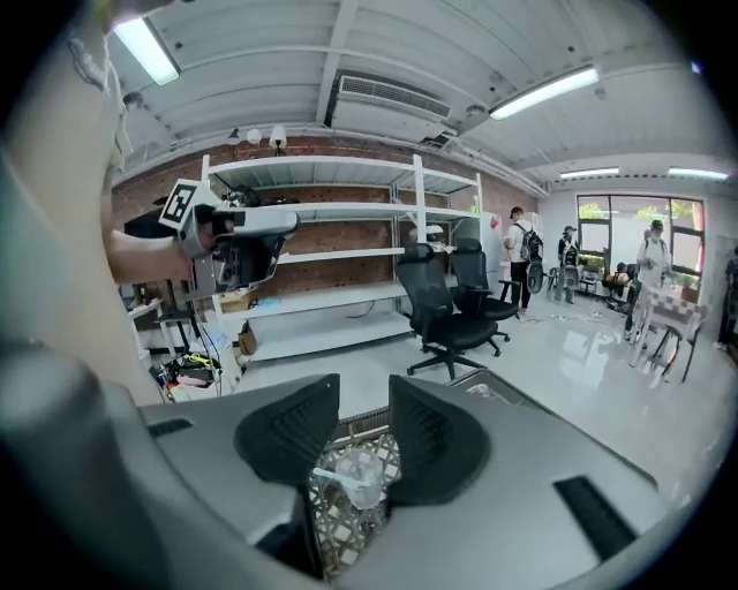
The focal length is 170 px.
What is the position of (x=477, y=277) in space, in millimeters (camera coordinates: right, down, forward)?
(1259, -167, 1801)

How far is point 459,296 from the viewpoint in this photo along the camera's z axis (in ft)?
5.55

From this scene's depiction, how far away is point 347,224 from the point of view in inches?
82.27

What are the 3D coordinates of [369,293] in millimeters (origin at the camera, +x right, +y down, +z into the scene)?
(16, 16, 1765)

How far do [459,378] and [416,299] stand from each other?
980mm

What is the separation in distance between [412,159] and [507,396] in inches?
112.68

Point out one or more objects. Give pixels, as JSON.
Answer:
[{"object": "wire cart", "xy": [334, 527]}, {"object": "clear plastic cup", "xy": [353, 474]}]

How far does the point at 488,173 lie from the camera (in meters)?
2.67

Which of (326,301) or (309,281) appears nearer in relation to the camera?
(326,301)

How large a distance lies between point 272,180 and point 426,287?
6.256 ft

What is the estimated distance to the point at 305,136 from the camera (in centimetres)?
167.1

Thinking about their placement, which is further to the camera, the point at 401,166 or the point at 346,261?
the point at 346,261

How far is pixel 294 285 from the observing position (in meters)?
2.05

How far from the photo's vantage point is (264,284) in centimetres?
192.3

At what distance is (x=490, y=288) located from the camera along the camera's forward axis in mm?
2347

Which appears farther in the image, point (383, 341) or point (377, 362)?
point (383, 341)

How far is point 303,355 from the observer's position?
171.9 centimetres

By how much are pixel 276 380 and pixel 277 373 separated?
9.1 cm
